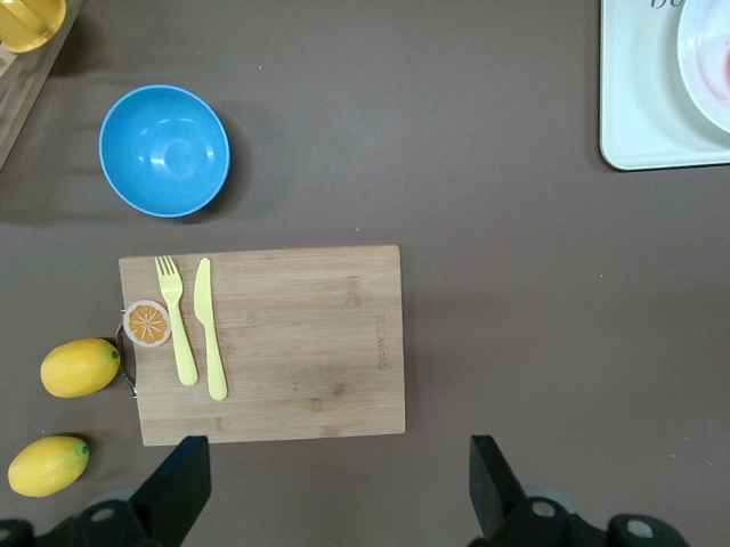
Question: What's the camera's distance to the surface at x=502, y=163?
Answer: 52.6 cm

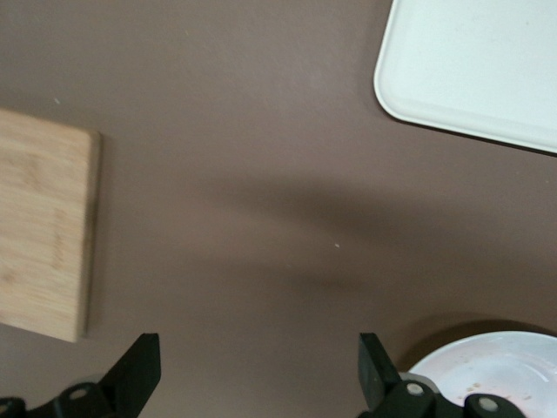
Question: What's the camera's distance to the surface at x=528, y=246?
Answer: 31.4 cm

